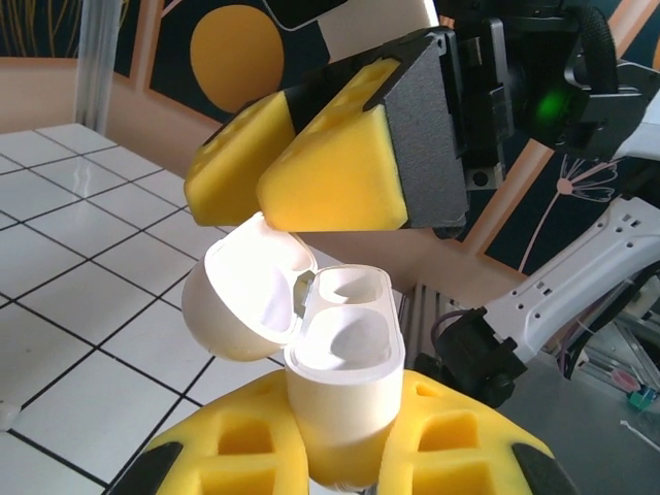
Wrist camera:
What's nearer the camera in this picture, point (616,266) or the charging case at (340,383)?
The charging case at (340,383).

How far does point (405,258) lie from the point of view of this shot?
30.7 in.

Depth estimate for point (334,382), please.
2.5 in.

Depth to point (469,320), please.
17.6 in.

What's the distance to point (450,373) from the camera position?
19.1 in.

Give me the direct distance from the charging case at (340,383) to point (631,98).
9.6 in.

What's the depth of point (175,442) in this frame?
2.5 in.

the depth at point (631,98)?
8.5 in.

